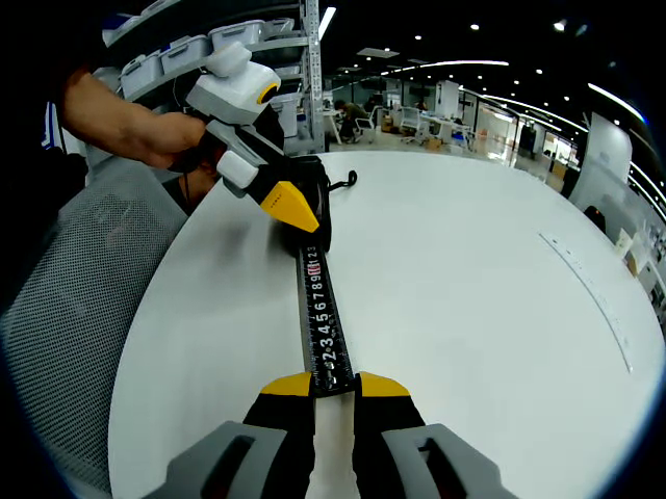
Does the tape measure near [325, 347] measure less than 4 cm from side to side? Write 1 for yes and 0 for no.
1
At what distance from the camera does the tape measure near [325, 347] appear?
Roughly 0.123 m
